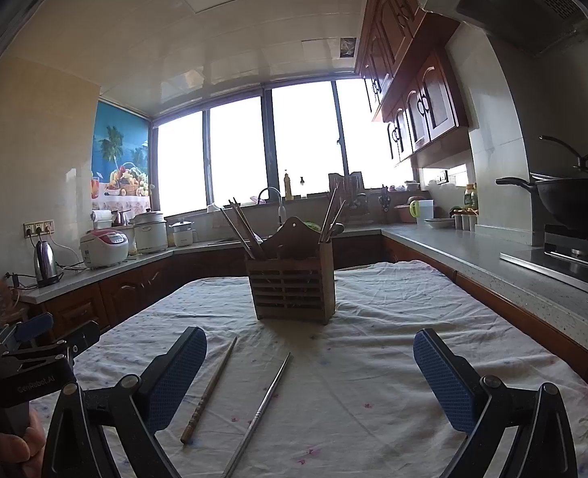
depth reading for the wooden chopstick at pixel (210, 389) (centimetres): 22.7
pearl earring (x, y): No pearl earring in this image
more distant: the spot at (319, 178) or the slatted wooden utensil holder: spot at (319, 178)
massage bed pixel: Can't see any massage bed
